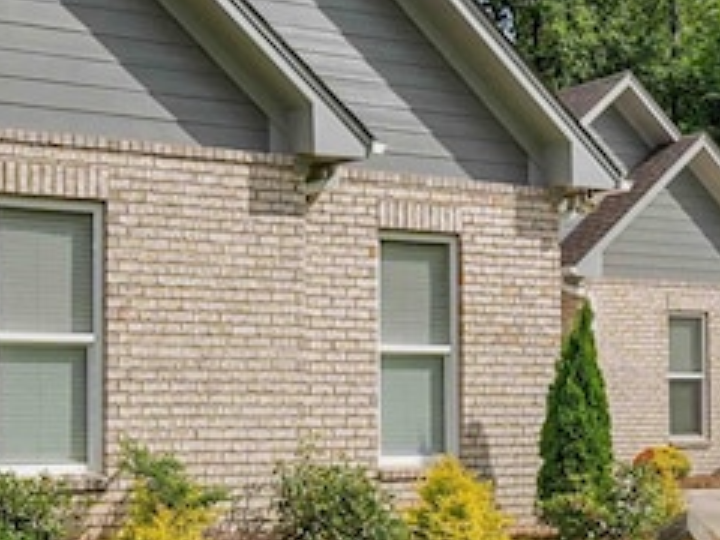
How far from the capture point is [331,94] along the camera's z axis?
1223 centimetres

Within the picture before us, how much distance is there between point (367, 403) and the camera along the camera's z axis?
41.7 feet

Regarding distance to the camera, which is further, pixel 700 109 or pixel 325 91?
pixel 700 109

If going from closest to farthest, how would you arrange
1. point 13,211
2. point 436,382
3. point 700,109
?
point 13,211, point 436,382, point 700,109

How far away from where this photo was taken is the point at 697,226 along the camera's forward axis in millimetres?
22607

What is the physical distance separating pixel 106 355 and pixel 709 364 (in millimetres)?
13213

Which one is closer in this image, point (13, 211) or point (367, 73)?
point (13, 211)

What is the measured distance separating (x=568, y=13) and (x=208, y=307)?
2951 centimetres

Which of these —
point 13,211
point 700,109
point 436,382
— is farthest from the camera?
point 700,109

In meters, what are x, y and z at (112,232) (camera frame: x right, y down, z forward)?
(-1.85, -0.28, 11.45)

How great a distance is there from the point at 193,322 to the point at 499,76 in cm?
380

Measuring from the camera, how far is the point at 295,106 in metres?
12.2

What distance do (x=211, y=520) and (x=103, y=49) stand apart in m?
3.64

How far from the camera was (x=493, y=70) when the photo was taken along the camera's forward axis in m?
13.7

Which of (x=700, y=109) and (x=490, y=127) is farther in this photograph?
(x=700, y=109)

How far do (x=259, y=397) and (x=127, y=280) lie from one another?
1460 mm

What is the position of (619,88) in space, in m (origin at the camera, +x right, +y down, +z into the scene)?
(3.79, -2.65, 22.42)

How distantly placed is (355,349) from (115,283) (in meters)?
2.26

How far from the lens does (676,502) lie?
12.3 meters

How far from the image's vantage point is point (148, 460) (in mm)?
10979

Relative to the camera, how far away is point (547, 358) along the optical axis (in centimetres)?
1379

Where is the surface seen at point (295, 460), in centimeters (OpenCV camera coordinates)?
(-51, 151, 1221)

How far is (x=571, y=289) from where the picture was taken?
2096 cm
